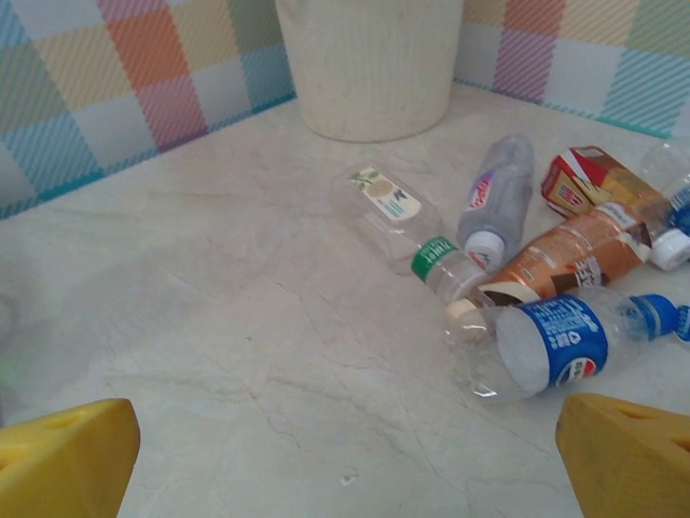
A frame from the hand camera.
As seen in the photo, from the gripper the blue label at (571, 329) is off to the right.
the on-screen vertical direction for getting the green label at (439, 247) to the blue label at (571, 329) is down
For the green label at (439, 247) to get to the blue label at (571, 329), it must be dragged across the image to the right.
